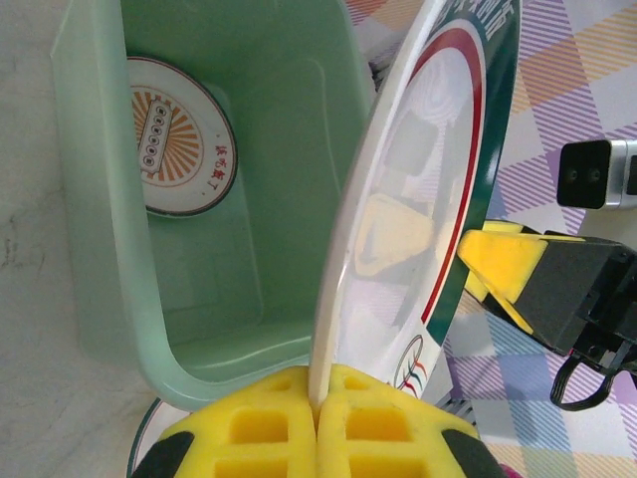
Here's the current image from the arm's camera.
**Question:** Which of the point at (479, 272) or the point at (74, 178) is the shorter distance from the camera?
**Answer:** The point at (479, 272) is closest.

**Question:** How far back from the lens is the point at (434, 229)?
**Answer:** I'd say 18.2 centimeters.

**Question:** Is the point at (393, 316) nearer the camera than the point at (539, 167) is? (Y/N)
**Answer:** Y

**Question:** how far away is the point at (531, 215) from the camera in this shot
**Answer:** Somewhere near 71.1 centimeters.

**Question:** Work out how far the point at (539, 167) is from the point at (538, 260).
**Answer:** It comes to 60.5 centimeters.

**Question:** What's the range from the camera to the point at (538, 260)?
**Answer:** Roughly 19.1 centimeters from the viewpoint.

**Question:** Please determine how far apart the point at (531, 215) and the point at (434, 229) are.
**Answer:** About 63.3 centimeters.

